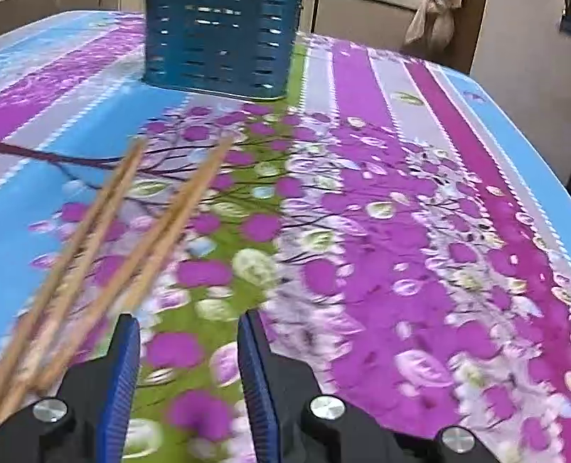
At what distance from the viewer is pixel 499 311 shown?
231 mm

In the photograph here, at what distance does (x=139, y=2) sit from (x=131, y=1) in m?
0.078

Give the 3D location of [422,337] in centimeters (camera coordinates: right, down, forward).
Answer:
(6.9, 5.1, 20.5)

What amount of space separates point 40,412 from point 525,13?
1.757 metres

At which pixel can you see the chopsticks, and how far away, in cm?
(87, 254), 19.7 cm

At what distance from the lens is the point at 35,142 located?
285mm

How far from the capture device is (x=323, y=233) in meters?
0.257

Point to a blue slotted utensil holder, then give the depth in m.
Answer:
[220, 28], 0.365 m

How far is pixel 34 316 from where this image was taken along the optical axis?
0.162m

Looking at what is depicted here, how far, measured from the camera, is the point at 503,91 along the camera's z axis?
1.469 m

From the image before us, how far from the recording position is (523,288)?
25.2 centimetres

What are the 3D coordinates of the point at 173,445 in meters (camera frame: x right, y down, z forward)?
(-0.037, 0.078, 0.140)

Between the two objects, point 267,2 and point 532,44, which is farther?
point 532,44

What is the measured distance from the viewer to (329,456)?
7.3 cm

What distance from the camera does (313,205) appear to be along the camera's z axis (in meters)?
0.278

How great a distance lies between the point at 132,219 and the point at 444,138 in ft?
1.065

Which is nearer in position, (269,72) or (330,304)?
(330,304)

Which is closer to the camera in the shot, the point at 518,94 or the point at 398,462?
the point at 398,462

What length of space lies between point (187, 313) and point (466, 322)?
0.479ft
